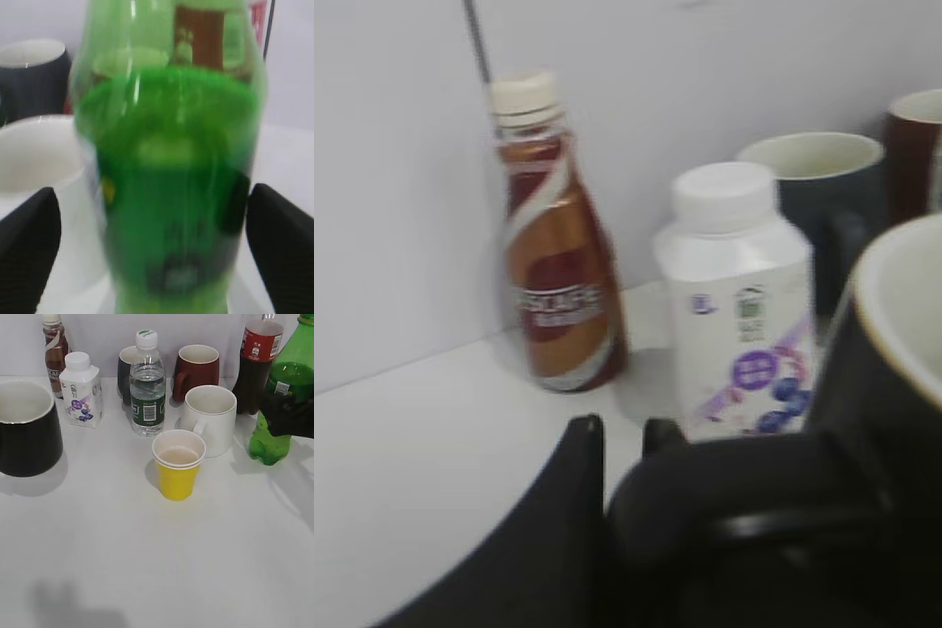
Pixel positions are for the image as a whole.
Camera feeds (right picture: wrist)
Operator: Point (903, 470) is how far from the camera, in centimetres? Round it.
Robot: 8 cm
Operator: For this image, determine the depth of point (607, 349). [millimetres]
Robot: 338 mm
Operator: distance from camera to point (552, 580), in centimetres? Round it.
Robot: 7 cm
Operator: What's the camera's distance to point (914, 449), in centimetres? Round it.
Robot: 7 cm
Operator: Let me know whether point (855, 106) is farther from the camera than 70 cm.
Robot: no
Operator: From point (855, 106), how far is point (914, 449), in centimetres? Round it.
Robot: 43 cm
